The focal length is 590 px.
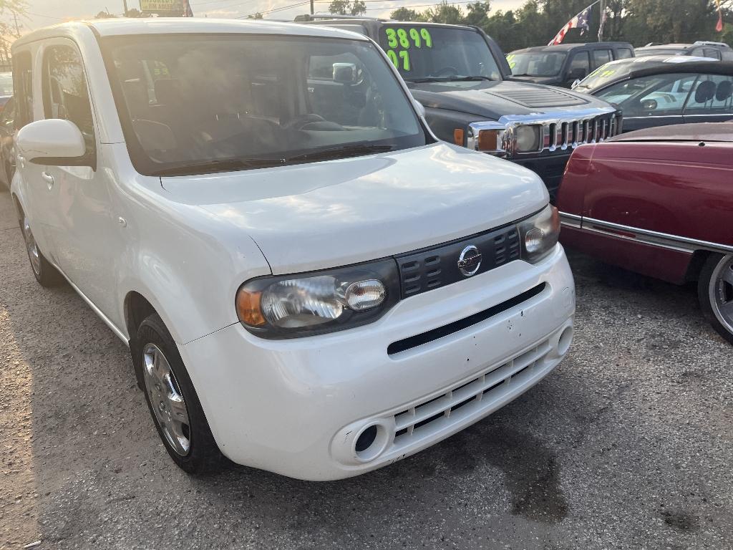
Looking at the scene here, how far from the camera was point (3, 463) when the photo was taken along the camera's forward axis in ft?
8.57

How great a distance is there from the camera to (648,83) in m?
6.44

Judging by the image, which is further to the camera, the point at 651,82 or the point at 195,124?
the point at 651,82

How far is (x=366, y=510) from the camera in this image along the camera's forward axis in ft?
7.50

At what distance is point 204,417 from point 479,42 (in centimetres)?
587

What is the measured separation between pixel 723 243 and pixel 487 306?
5.86 ft

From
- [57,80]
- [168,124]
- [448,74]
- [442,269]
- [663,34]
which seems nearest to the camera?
[442,269]

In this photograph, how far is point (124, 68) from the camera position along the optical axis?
8.58 feet

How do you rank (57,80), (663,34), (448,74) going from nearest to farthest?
(57,80) → (448,74) → (663,34)

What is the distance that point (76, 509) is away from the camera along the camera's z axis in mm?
2316

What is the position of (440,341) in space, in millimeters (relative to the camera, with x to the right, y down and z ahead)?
(254, 227, 2021)

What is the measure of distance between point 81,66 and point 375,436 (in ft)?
6.87

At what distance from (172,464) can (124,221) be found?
1.07 m

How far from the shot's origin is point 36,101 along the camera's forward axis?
345 centimetres

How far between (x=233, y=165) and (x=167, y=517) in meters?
1.43

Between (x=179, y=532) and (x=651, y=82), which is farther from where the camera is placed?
(x=651, y=82)

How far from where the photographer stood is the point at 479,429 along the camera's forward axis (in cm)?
273

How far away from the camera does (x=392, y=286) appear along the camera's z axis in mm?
1969

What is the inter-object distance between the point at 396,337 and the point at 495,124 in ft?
11.2

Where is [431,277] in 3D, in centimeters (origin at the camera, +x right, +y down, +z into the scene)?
(23, 1, 205)

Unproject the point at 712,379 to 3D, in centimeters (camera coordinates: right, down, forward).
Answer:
(179, 54, 306)

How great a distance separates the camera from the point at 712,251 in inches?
127

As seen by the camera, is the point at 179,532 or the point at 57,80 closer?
the point at 179,532
